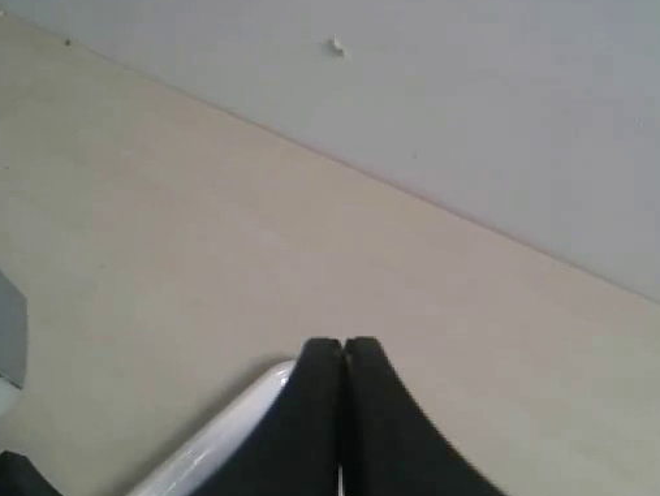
Q: Relative to the camera, is pixel (106,482) farther off than pixel (408,466)?
A: Yes.
Q: Depth estimate for pixel (315,151), please. Tell me briefly.
A: I'd say 0.645m.
Q: Which has the larger depth value, pixel (189,67) or pixel (221,261)? Tell me briefly.
A: Looks like pixel (189,67).
Q: In three-dimensional space, how far apart are pixel (189,67) and pixel (408,466)? Tell me briefly.
A: Roughly 0.664m in a straight line.
